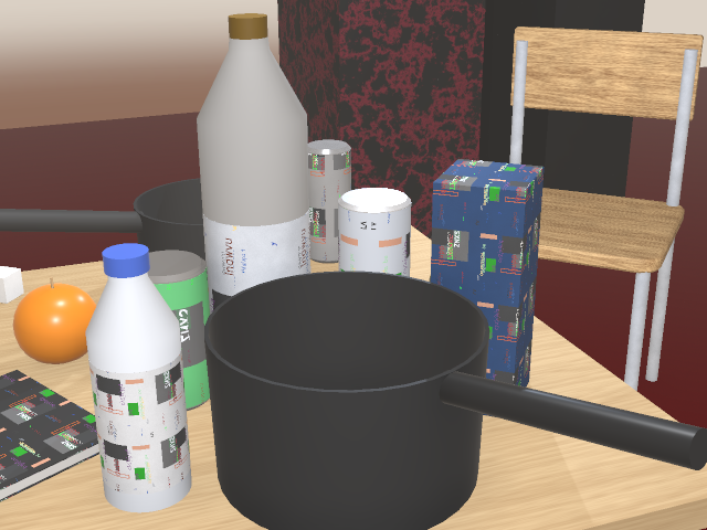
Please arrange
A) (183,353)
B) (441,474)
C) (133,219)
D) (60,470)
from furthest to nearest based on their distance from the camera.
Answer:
1. (133,219)
2. (183,353)
3. (60,470)
4. (441,474)

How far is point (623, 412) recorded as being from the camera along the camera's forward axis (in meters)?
0.519

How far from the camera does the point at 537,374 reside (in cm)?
85.1

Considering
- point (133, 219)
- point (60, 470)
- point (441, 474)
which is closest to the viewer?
point (441, 474)

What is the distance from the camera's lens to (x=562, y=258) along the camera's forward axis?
201.3 cm

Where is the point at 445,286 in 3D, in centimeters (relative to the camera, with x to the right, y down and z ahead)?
(7.2, 1.7, 75.8)

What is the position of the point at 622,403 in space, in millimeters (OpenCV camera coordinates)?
(222, 115, 804)

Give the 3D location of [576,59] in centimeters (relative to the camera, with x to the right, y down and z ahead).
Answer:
(51.8, -48.0, 225.9)

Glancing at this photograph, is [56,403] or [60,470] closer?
[60,470]

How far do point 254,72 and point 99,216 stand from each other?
0.303 m

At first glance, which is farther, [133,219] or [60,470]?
[133,219]

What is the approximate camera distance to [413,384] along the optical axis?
595 mm

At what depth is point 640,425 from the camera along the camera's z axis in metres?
0.506

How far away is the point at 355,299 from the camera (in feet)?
2.549

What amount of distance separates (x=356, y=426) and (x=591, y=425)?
0.146 metres

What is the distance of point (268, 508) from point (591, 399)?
31.2 cm

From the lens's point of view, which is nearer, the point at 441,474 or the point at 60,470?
the point at 441,474

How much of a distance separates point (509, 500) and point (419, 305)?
0.547ft

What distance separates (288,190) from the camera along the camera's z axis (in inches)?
29.71

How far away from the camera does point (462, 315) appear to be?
72.3 centimetres

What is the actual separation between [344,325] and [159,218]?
14.54 inches

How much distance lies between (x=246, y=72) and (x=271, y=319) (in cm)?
19.3

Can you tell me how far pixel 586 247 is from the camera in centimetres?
201.3
